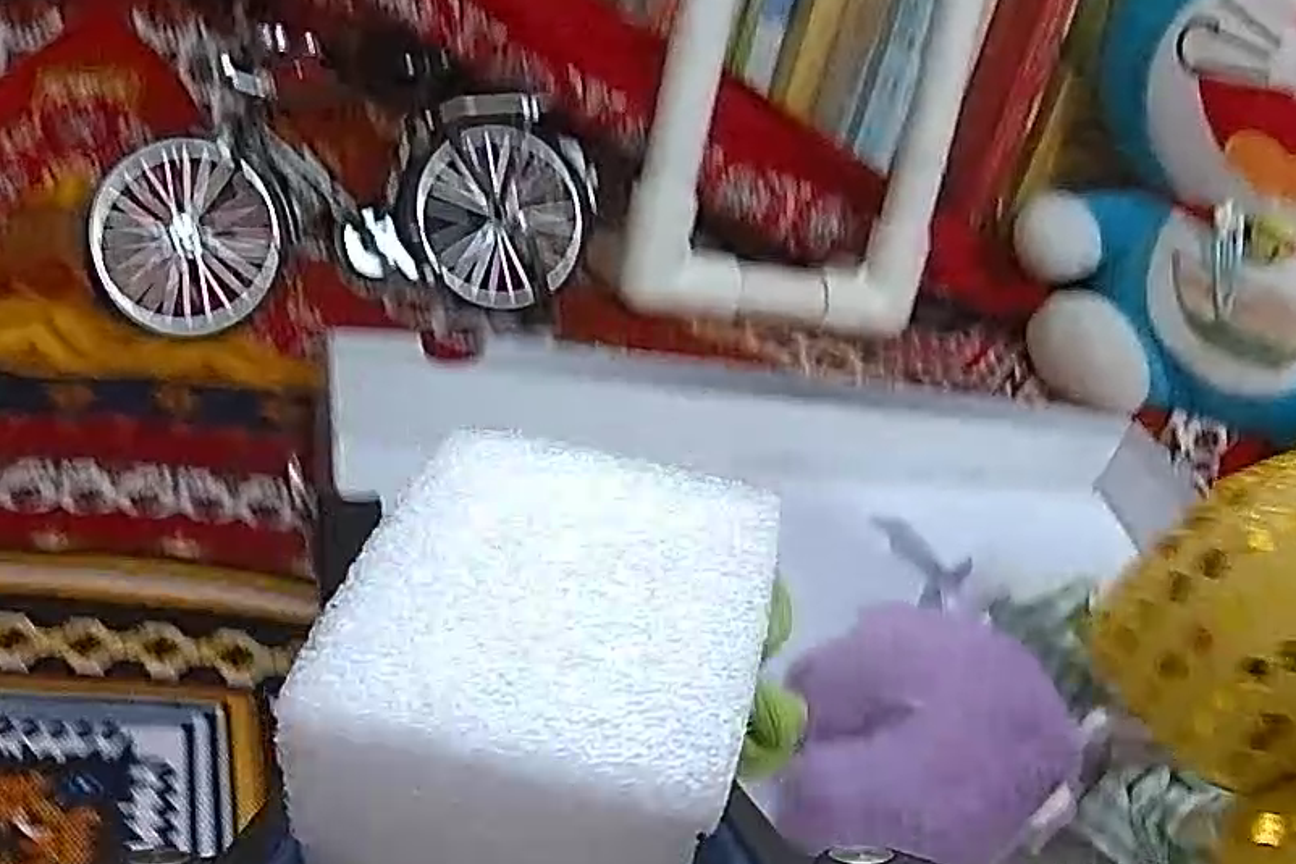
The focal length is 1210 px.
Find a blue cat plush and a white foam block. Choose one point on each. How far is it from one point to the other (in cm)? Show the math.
Blue cat plush: at (1272, 88), depth ≈ 41.1 cm
White foam block: at (509, 716), depth ≈ 11.5 cm
Offset in the image plane ≈ 37.5 cm
Depth offset = 41.1 - 11.5 = 29.6 cm
Straight-line distance = sqrt(offset in the image plane^2 + depth offset^2) = sqrt(37.5^2 + 29.6^2) = 47.8 cm
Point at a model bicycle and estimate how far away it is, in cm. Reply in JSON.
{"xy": [483, 212], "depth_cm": 41.5}
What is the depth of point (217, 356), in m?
0.373
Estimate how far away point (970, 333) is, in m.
0.508
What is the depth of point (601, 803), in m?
0.111
